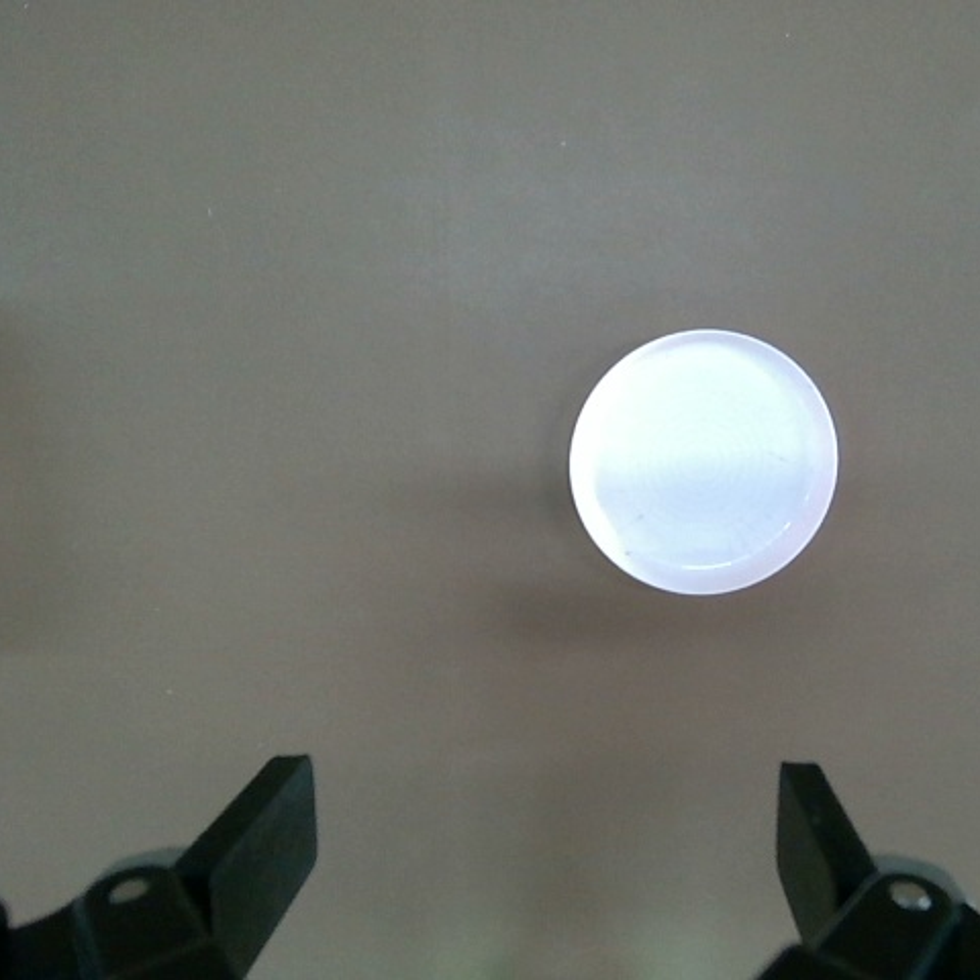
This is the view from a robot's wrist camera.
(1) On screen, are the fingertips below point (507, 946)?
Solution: No
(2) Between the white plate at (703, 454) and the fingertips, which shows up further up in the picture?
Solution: The white plate at (703, 454)
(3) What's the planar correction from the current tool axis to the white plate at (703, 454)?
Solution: Right: 0.083 m, up: 0.041 m
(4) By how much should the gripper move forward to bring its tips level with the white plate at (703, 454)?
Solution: 0.398 m
